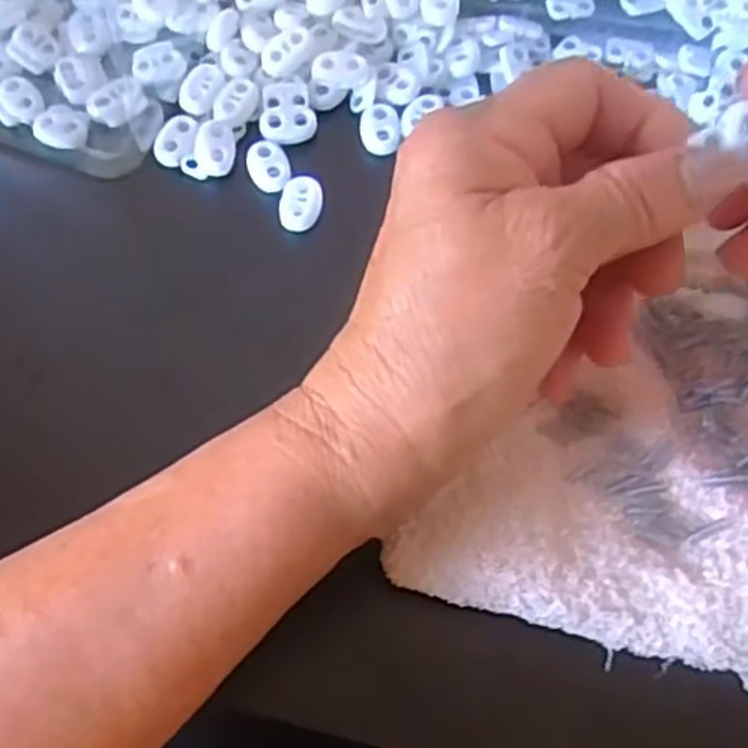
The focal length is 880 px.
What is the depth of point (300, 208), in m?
0.333
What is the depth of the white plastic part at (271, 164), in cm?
34.2
